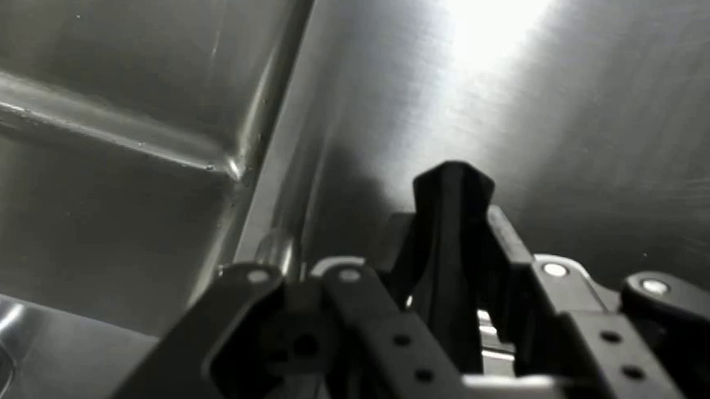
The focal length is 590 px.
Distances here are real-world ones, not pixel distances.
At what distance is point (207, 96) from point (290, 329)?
309mm

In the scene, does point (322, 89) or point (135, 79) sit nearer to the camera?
point (322, 89)

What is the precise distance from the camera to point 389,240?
0.151m

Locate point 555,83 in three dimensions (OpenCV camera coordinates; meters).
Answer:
(0.073, -0.043, 0.219)

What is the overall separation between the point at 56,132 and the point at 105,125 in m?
0.032

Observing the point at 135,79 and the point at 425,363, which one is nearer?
the point at 425,363

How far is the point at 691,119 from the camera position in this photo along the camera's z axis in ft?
0.742

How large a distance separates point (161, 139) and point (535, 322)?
13.39 inches

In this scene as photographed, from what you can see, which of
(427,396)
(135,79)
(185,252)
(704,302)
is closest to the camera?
(427,396)

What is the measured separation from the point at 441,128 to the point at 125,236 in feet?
0.737

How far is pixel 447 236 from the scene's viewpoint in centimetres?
16.0

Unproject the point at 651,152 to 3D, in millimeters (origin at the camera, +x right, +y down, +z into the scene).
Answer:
(114, -18, 233)

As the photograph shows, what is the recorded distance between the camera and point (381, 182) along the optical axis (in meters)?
0.240

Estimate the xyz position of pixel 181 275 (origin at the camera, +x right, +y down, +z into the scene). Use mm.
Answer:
(-103, 45, 350)

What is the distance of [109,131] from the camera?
40.1cm

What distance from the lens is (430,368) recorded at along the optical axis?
0.089 m

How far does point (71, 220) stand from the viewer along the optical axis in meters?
0.357

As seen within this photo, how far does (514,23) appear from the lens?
208 mm

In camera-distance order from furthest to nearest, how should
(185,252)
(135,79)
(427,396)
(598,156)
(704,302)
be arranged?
(135,79) > (185,252) > (598,156) > (704,302) > (427,396)

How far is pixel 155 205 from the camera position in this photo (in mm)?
386

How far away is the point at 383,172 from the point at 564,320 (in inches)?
5.47

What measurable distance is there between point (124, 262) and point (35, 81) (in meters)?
0.152

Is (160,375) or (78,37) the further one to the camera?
(78,37)
